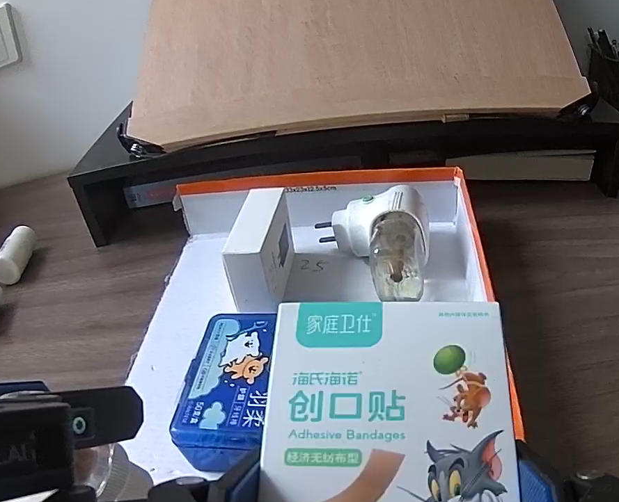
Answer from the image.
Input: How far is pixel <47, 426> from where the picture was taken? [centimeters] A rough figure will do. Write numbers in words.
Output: Ten centimetres
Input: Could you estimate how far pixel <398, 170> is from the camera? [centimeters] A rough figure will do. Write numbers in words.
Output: Forty centimetres
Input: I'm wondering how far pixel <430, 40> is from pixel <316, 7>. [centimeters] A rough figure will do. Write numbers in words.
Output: Eleven centimetres
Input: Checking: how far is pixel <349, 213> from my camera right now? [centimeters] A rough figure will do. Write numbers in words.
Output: Thirty-seven centimetres
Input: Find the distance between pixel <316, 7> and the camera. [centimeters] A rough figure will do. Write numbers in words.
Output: Forty-five centimetres
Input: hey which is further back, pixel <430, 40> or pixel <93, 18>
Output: Pixel <93, 18>
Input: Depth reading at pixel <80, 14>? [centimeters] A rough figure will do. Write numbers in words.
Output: Fifty-five centimetres
